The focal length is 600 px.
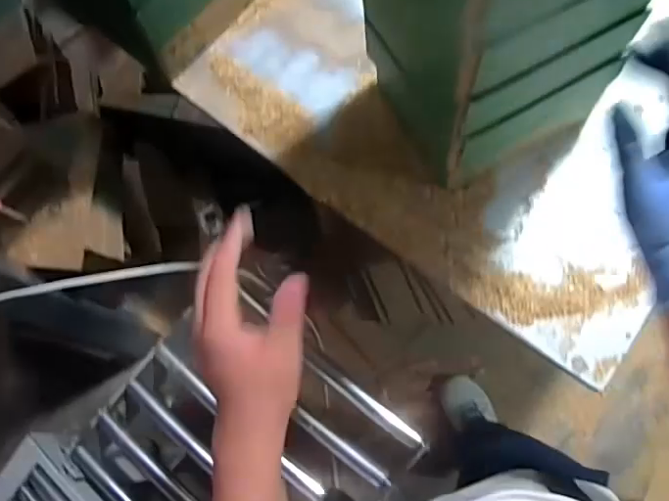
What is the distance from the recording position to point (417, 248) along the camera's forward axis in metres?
0.766

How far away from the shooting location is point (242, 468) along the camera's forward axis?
0.408 m

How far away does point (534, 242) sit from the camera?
2.495ft

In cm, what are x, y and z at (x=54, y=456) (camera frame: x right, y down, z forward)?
(-43.3, 32.2, 81.5)

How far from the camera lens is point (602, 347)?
2.328 feet

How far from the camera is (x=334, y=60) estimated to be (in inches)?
34.02

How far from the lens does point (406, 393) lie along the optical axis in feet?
4.709

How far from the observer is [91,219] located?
3.393 feet

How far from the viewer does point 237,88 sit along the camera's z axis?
84.9 centimetres

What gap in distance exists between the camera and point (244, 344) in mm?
402
